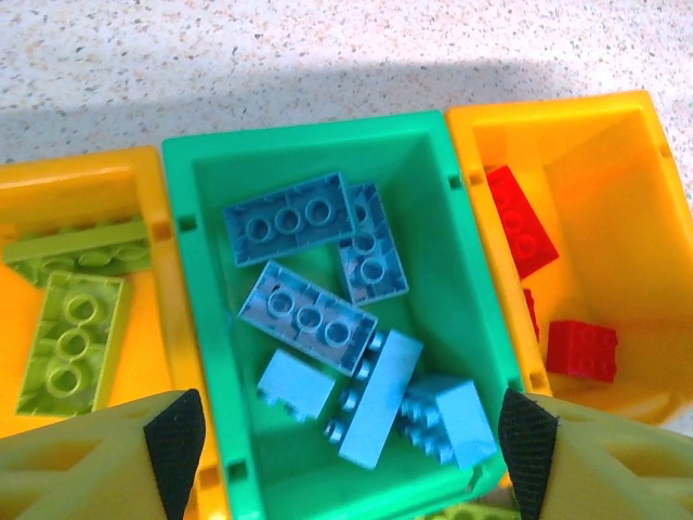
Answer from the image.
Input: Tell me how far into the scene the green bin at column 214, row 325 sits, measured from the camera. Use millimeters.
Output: 150mm
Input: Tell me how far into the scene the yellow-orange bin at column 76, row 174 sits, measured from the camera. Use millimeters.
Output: 152mm
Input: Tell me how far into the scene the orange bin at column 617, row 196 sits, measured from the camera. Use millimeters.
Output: 237mm
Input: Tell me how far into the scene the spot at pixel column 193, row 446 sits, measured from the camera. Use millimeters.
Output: 89mm
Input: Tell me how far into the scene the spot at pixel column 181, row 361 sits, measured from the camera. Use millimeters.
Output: 147mm
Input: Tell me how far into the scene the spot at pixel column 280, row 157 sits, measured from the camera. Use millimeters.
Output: 176mm
